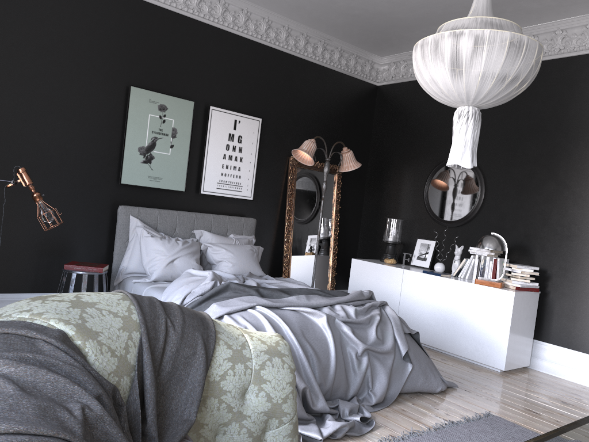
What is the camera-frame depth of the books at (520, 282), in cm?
570.6
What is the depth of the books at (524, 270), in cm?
571.8
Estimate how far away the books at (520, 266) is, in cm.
569.7
